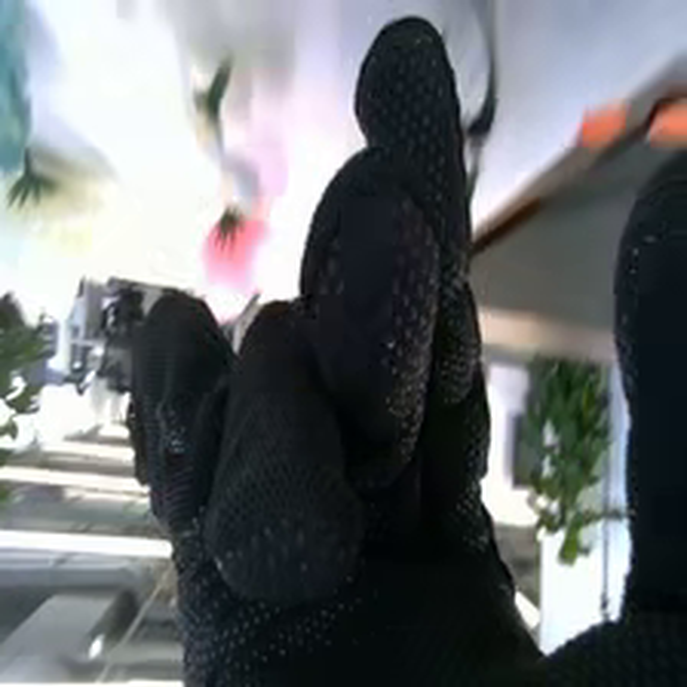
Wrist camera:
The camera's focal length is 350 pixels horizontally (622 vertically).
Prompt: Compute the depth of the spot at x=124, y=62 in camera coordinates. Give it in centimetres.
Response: 12.1 centimeters.

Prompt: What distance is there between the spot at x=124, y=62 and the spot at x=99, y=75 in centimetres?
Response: 1.3 centimeters.

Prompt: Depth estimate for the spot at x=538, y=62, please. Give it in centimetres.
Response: 11.5 centimeters.

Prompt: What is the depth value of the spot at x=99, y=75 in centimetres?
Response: 12.6 centimeters.

